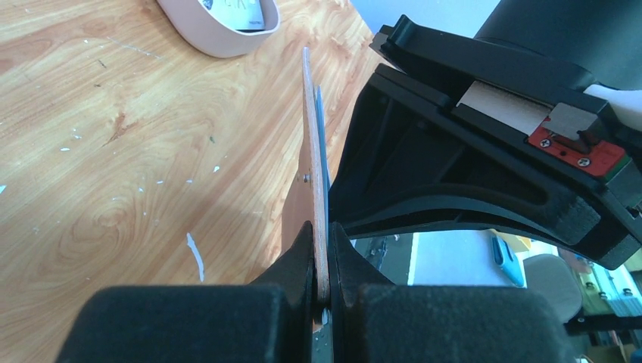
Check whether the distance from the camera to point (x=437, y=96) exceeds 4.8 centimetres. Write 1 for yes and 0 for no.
1
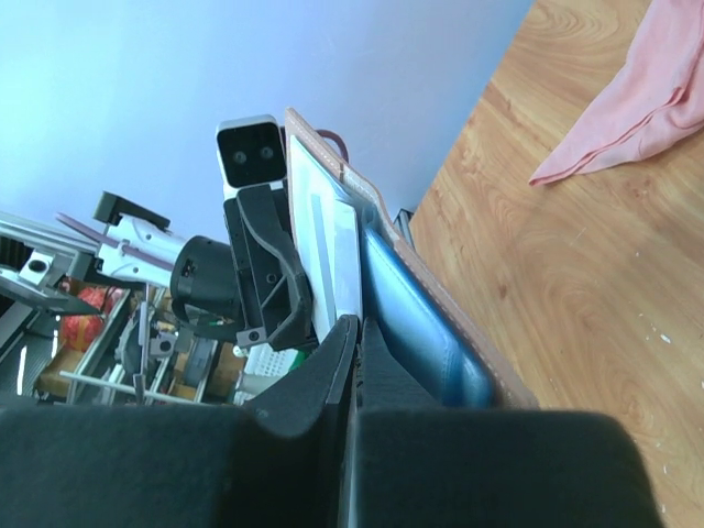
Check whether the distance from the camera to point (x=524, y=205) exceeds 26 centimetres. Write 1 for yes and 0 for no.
1
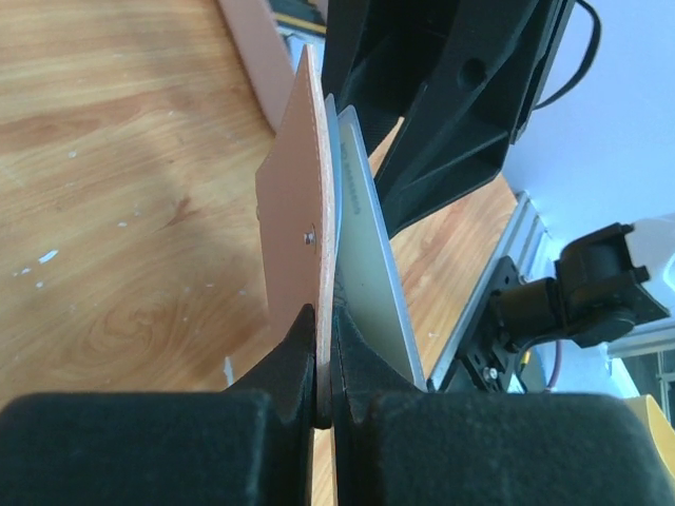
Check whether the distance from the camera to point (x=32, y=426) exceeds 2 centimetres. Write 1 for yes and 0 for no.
1
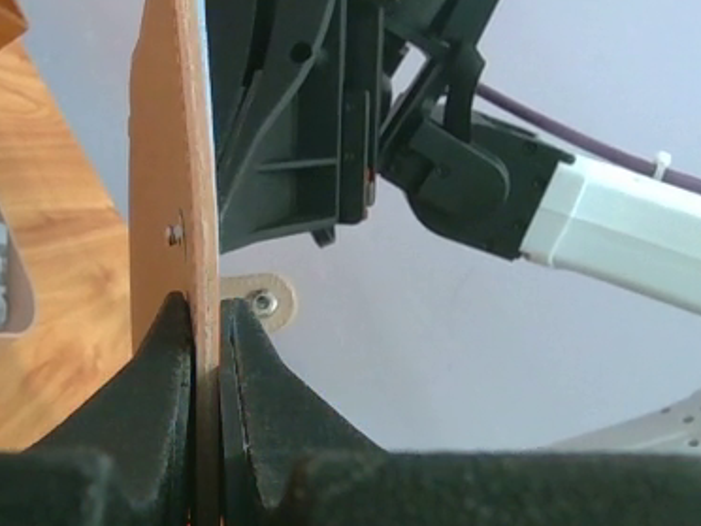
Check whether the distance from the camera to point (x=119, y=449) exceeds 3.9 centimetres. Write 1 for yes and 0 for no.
1
